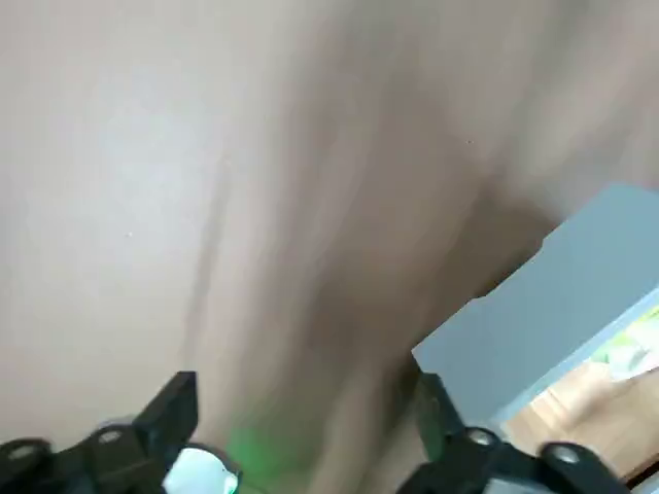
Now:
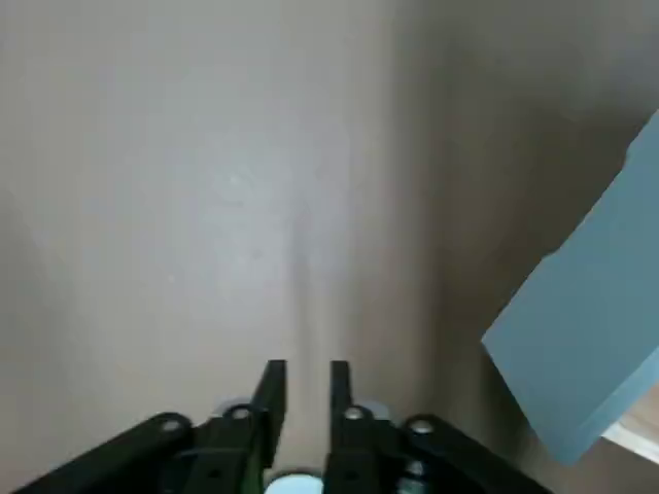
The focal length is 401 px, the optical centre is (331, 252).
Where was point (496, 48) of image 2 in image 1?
[471, 132]
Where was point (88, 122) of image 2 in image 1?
[100, 59]
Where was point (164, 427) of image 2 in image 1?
on the gripper
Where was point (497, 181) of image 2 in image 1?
[441, 231]
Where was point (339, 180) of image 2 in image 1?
[322, 192]
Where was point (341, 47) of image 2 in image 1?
[361, 86]
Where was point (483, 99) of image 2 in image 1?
[450, 165]
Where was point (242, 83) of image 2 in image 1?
[268, 82]
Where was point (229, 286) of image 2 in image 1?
[189, 257]
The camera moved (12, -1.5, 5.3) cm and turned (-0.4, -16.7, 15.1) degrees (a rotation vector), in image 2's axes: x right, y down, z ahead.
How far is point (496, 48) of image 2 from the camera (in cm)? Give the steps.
Same point in image 1: (471, 132)
Lens distortion: small
Without the rotation = (471, 132) rotated by (0.4, 16.7, -15.1) degrees = (575, 57)
Parallax in x = 575 - 496 = 79 px
Pixels from centre = 575 - 331 = 244 px
Depth = (focal length · move right - pixels from centre · move ahead) / parallax = (401 · 12 - 244 · 5.3) / 79 = (4812 - 1293.2) / 79 = 3518.8 / 79 = 44.5 cm
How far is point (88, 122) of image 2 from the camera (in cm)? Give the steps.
Same point in image 1: (100, 59)
Lens distortion: small
Without the rotation = (100, 59) rotated by (0.4, 16.7, -15.1) degrees = (199, 124)
Parallax in x = 199 - 88 = 111 px
Pixels from centre = 199 - 331 = -132 px
Depth = (focal length · move right - pixels from centre · move ahead) / parallax = (401 · 12 - (-132) · 5.3) / 111 = (4812 - (-699.6)) / 111 = 5511.6 / 111 = 49.7 cm
